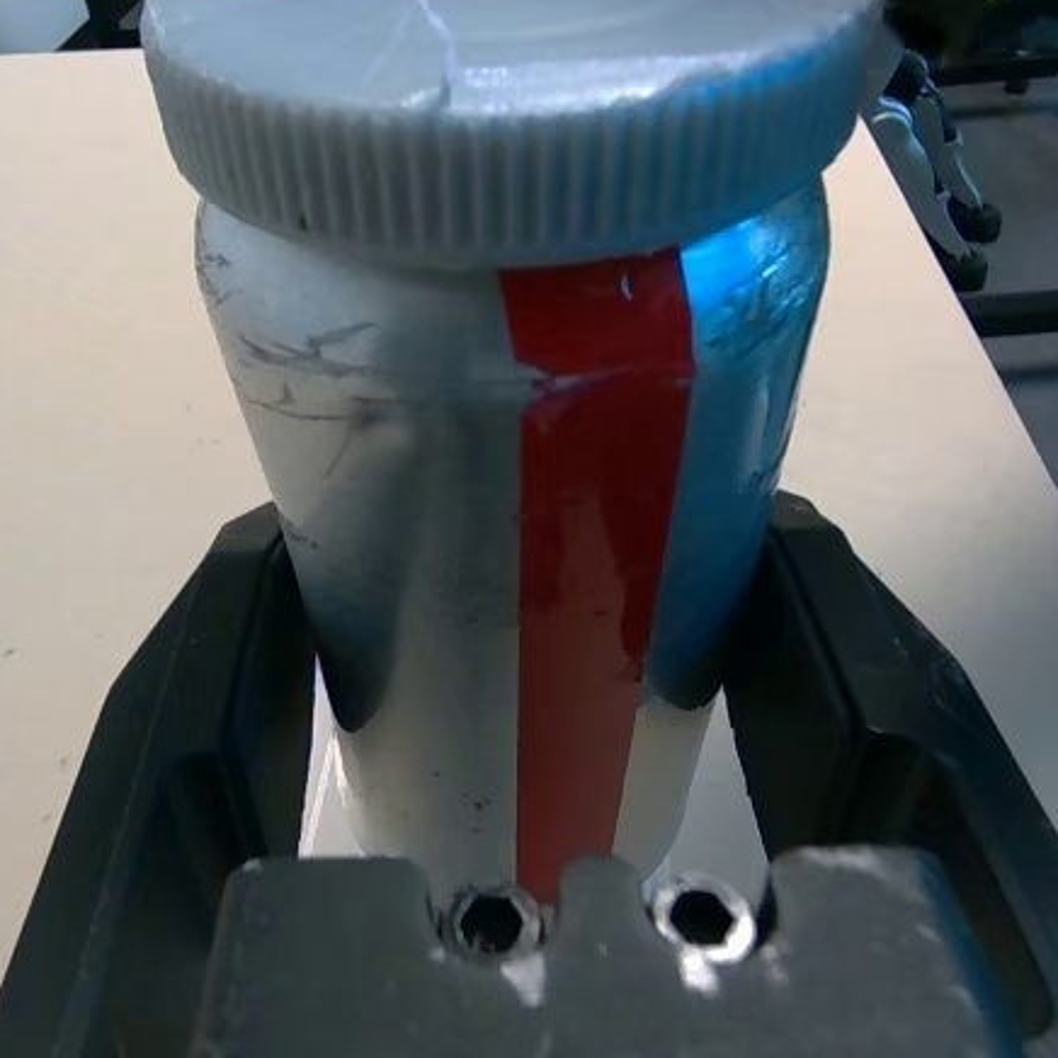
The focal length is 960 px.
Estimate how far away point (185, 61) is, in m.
0.070
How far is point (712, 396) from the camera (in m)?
0.080
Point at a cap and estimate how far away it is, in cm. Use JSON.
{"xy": [404, 76], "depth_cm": 6.5}
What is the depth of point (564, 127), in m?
0.061
